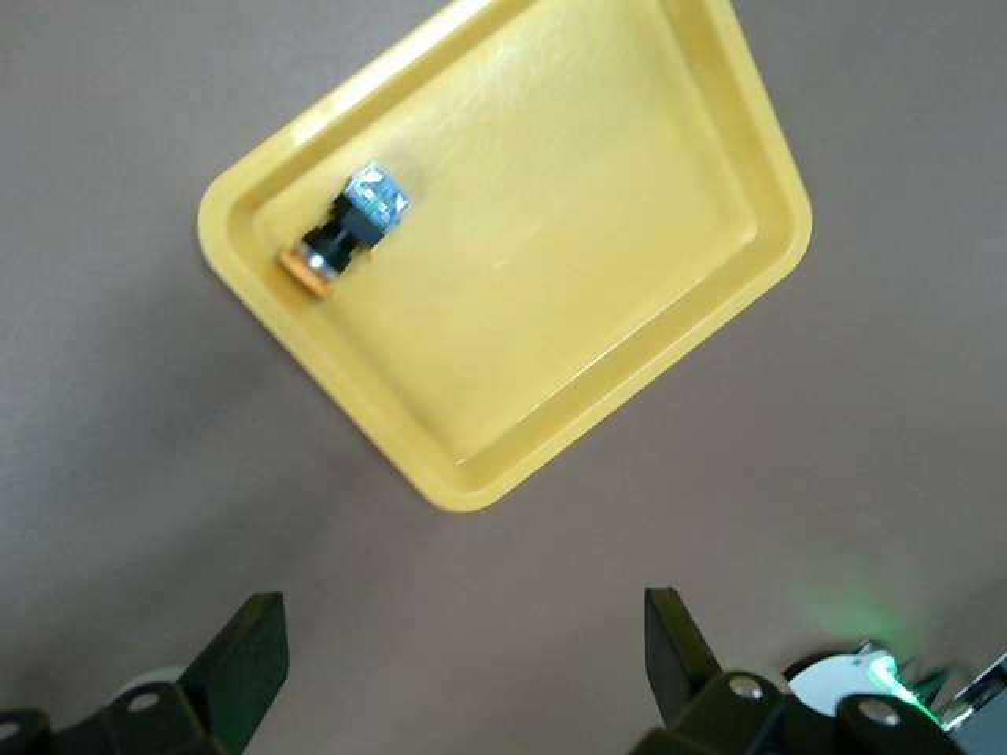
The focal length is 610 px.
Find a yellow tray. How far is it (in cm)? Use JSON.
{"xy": [520, 236], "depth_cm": 39.8}
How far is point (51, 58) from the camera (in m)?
0.30
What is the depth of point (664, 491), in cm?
49.8
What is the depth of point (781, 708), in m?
0.10
